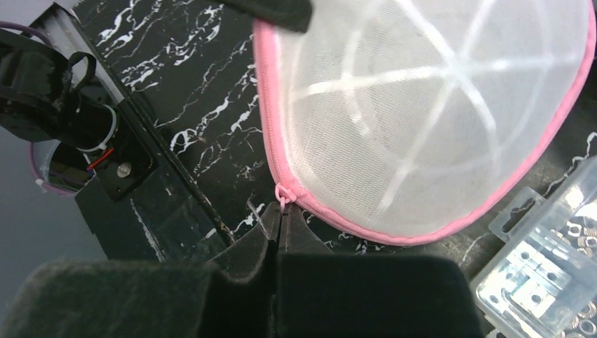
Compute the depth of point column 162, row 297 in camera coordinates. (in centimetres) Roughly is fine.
It's roughly 3 centimetres from the lens.
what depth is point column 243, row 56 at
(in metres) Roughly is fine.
Somewhere near 0.38 metres.
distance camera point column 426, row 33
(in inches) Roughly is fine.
5 inches, roughly.
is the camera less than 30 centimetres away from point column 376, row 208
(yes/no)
yes
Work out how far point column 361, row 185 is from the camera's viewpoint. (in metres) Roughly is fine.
Approximately 0.15 metres.
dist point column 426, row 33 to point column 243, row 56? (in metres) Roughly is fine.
Estimated: 0.28 metres.
